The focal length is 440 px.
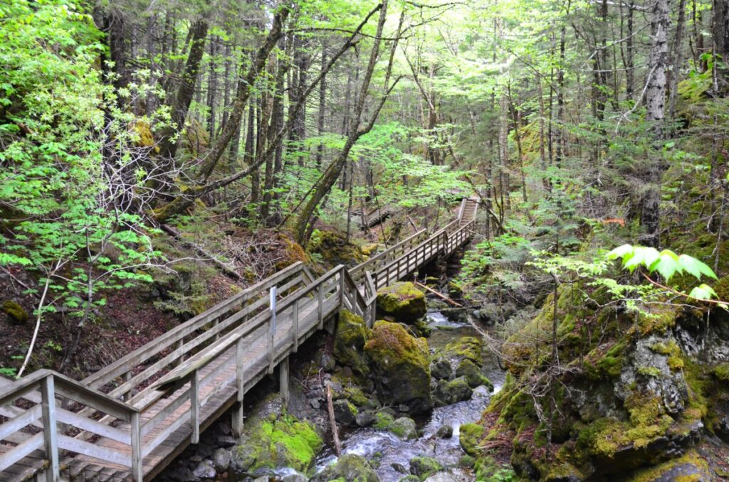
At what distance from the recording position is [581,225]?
9.63 metres

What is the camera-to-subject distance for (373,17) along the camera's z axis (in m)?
15.5

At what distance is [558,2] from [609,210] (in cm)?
926

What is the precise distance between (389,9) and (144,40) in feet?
31.6

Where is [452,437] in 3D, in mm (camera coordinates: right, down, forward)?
(1680, 3762, 8469)

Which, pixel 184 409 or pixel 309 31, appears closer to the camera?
pixel 184 409

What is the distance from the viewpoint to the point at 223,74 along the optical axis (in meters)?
19.5

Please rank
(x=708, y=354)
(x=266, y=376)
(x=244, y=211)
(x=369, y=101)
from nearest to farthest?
1. (x=708, y=354)
2. (x=266, y=376)
3. (x=244, y=211)
4. (x=369, y=101)

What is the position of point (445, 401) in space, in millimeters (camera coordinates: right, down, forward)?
(1821, 3617, 9984)

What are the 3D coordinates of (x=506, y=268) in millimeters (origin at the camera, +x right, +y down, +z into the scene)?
(3934, 759, 12273)

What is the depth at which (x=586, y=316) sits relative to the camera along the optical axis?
259 inches

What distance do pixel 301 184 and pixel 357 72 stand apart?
875 centimetres

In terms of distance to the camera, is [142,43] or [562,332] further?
[142,43]

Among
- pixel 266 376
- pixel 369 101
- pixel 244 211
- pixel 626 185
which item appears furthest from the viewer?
pixel 369 101

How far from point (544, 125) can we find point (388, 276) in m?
8.09

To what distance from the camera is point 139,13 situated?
849 cm

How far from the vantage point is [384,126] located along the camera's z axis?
57.1ft

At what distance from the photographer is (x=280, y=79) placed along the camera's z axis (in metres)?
12.4

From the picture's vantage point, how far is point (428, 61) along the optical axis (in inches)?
830

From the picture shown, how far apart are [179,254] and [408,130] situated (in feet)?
39.7

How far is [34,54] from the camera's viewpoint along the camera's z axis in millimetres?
5934

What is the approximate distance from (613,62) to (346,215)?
1379cm

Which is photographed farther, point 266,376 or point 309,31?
point 309,31
